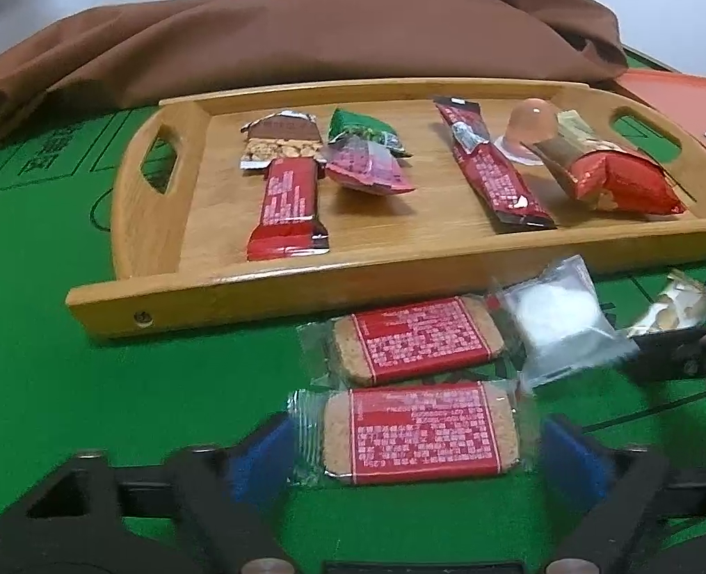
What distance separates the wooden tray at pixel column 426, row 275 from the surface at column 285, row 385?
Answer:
approx. 73mm
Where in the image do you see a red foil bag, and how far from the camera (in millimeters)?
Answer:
column 617, row 177, 245mm
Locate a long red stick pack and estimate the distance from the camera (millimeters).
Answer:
column 490, row 170, 282mm
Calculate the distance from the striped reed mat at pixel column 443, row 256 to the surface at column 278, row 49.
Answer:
The camera can't see the striped reed mat from here.
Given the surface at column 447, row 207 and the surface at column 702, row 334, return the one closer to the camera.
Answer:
the surface at column 702, row 334
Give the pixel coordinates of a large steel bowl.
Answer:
The camera can't see the large steel bowl from here.
